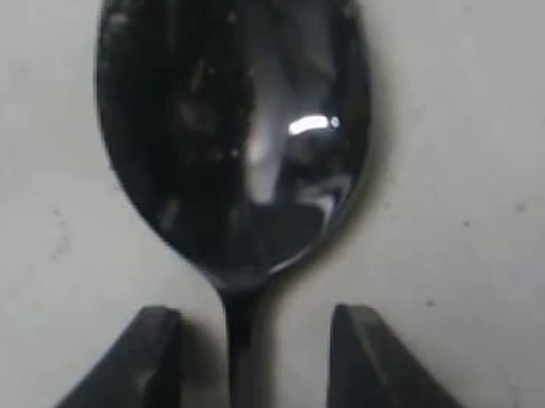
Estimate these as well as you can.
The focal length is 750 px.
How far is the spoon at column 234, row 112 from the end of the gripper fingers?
41 millimetres
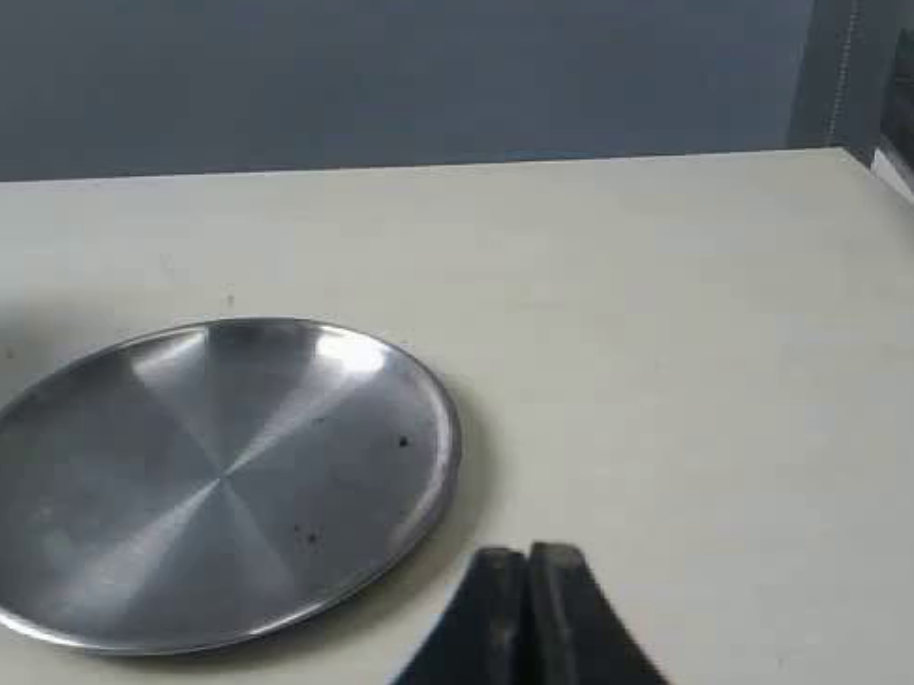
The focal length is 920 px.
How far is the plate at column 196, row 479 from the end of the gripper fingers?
302 millimetres
